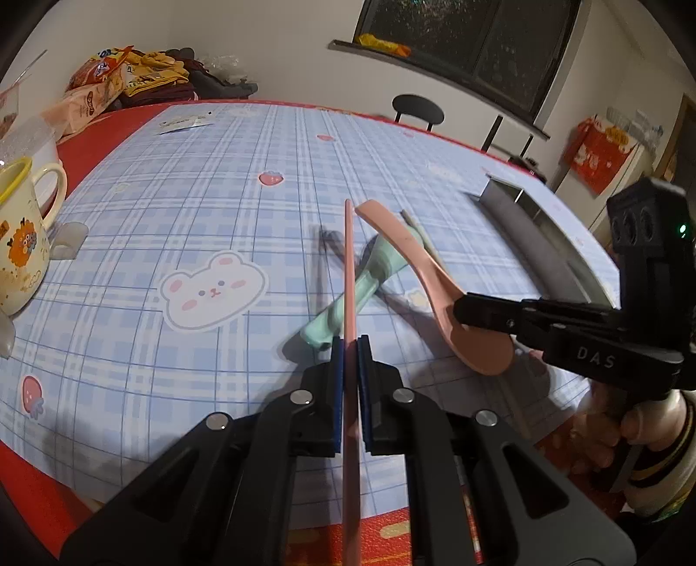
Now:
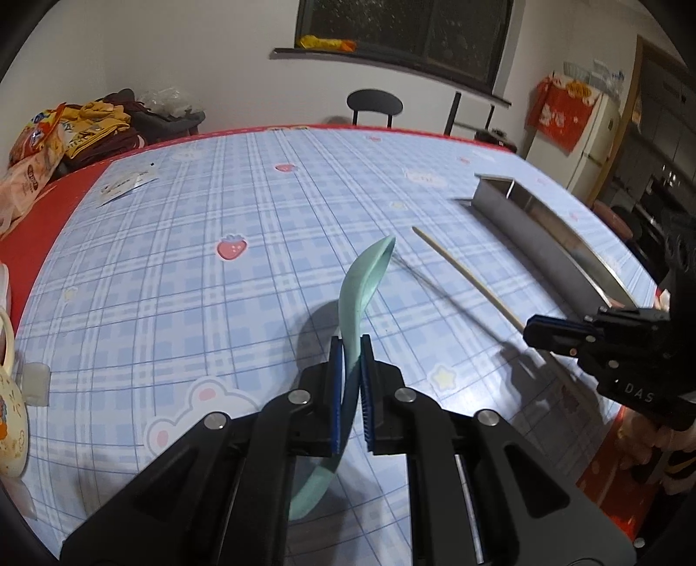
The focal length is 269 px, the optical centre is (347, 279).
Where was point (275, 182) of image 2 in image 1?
[315, 145]
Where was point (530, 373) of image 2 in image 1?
moved
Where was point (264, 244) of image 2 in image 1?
[297, 182]
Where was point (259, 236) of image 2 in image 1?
[294, 176]
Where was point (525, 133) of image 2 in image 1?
[558, 168]
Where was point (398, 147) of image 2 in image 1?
[427, 146]
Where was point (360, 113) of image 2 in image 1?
[403, 116]
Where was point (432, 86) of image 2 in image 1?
[476, 105]
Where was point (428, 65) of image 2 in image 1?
[476, 84]
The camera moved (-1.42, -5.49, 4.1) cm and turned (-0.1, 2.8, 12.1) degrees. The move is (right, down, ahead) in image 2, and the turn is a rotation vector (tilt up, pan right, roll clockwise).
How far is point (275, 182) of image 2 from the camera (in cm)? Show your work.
Same point in image 1: (315, 145)
Lens distortion: too large to triangulate
Estimated depth ≈ 27.8 cm
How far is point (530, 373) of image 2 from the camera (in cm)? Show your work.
Same point in image 1: it moved, so can't triangulate
Estimated depth ≈ 15.0 cm
